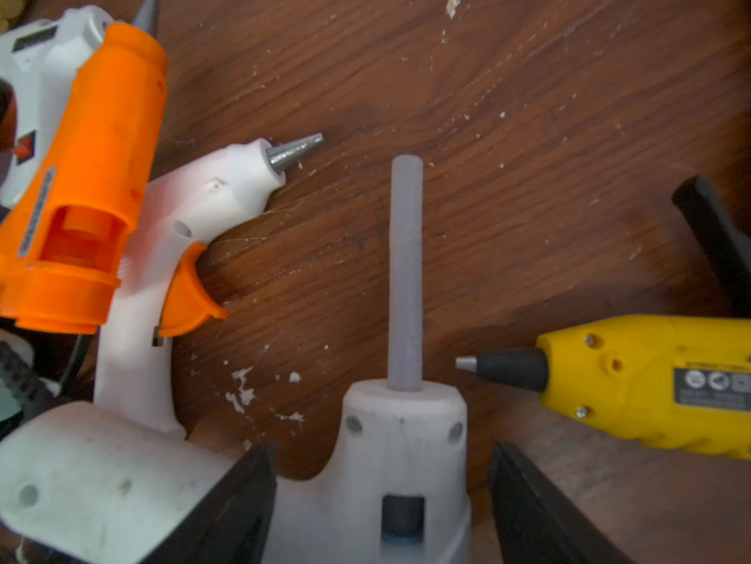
Q1. To widen the gap between the orange trigger near [187, 303] and the yellow gun near [688, 387] by nudging only the yellow gun near [688, 387], which side of the yellow gun near [688, 387] do you touch, left or right, in the camera's view?
A1. left

Q2. With x increasing to the right across the image, is the x-coordinate of the yellow gun near [688, 387] greater than that of the orange trigger near [187, 303]?
A2. yes

Q3. A rope from the camera is just long enough to reach the orange trigger near [187, 303]. Would it reach the yellow gun near [688, 387] too?
A3. yes

Q4. Suppose the planner flips the frame vertically. Which side, right or left, holds the orange gun near [82, 193]?
A4. left

Q5. With focus locked on the yellow gun near [688, 387], does the orange trigger near [187, 303] sit in front of the focus or behind the focus?
A5. behind the focus

